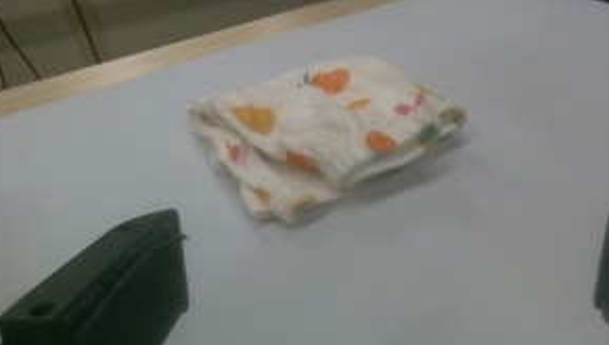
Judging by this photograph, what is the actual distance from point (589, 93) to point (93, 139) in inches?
14.32

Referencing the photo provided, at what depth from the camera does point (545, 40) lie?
0.41 m

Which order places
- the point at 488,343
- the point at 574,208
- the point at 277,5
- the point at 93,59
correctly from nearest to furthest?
the point at 488,343
the point at 574,208
the point at 93,59
the point at 277,5

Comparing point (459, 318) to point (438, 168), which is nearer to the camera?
point (459, 318)

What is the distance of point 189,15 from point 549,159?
1434 millimetres

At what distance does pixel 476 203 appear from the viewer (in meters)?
0.24

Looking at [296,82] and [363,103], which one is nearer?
[363,103]

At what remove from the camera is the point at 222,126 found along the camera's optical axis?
0.30 metres

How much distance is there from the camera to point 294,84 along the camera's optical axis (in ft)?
1.09

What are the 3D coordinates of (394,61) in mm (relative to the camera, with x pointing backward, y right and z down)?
(-394, 79, -96)

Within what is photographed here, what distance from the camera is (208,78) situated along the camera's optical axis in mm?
386

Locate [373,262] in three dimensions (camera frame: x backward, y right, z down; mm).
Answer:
(-219, 34, 44)

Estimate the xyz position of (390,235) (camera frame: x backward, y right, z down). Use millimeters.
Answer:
(-232, 45, 33)

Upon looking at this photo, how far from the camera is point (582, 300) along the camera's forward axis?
0.19 meters

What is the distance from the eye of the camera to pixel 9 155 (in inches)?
12.42

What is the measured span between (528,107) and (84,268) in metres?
0.33

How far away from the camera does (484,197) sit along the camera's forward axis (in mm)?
249

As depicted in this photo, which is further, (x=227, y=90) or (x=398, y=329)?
(x=227, y=90)

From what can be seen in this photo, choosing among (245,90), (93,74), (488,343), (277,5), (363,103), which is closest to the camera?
(488,343)

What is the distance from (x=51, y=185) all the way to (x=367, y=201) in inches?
7.48

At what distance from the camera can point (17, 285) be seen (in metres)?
0.23

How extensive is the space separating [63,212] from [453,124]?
236mm

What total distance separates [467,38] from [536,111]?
5.44 inches
